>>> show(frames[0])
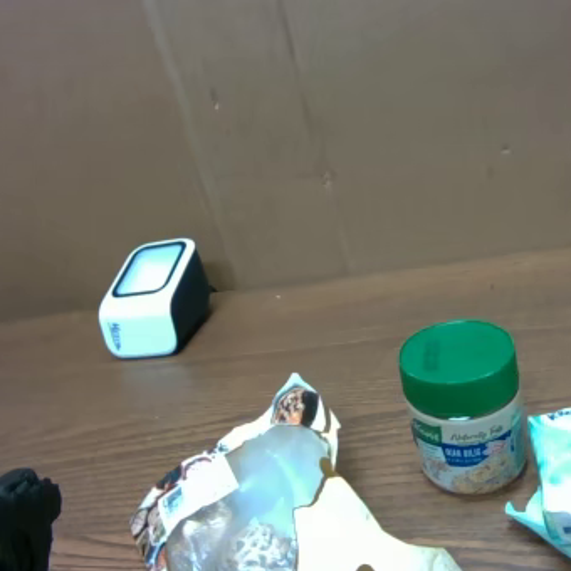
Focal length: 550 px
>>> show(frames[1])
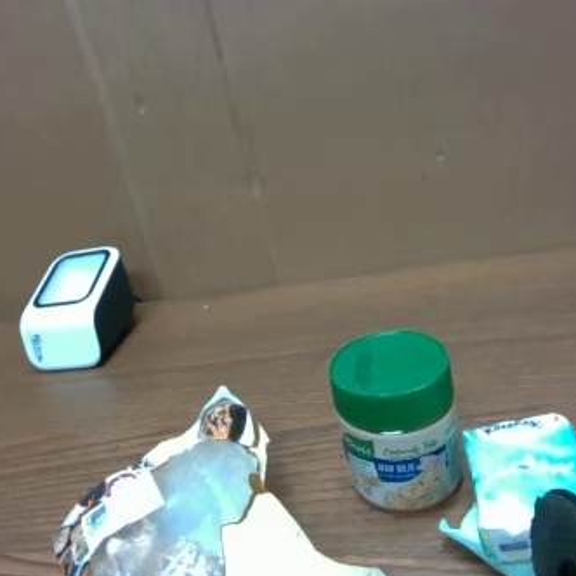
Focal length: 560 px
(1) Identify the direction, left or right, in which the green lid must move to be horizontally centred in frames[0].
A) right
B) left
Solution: B) left
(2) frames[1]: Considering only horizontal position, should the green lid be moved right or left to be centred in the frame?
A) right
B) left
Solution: B) left
